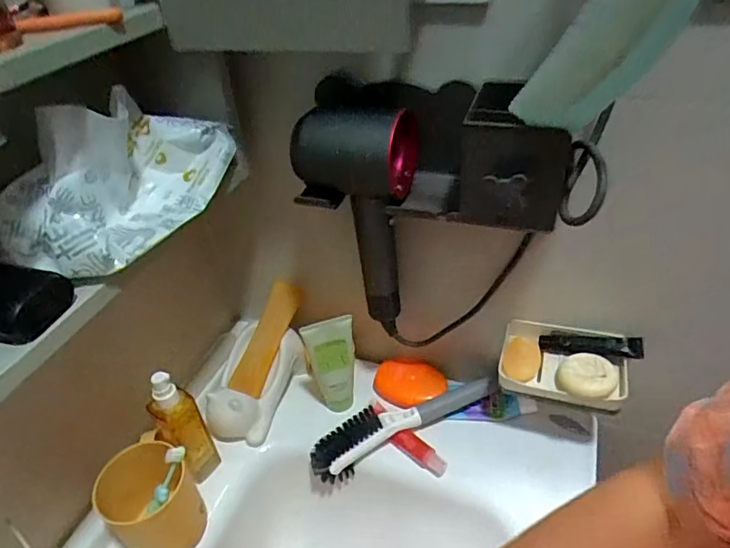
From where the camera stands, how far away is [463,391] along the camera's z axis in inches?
23.64

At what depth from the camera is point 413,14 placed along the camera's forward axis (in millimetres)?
403

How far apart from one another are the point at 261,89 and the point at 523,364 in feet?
1.263

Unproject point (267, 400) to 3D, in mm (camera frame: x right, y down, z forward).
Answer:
(-121, 156, 622)

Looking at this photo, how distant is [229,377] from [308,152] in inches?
12.96

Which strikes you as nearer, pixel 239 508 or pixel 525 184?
pixel 525 184

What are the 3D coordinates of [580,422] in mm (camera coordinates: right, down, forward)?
(250, 173, 585)

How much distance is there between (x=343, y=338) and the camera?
573mm

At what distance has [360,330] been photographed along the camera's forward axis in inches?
26.56

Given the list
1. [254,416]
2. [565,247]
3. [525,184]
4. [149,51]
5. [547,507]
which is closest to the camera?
[525,184]

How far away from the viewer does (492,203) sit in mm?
381

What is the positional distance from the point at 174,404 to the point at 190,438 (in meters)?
0.068

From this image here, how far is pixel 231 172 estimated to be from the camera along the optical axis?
1.661ft

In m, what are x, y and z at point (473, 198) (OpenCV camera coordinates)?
(0.083, -0.058, 0.384)

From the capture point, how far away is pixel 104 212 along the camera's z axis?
1.329ft

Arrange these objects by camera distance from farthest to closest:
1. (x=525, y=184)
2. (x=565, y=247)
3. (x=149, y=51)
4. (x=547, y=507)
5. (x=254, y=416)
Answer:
1. (x=254, y=416)
2. (x=547, y=507)
3. (x=565, y=247)
4. (x=149, y=51)
5. (x=525, y=184)

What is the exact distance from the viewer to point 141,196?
17.32 inches

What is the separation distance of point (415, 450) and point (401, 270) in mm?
209

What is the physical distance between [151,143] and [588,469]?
561 mm

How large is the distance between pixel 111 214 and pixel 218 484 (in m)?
0.371

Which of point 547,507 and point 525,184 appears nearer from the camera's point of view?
point 525,184

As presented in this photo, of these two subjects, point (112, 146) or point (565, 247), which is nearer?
point (112, 146)

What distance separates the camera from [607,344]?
52.1cm
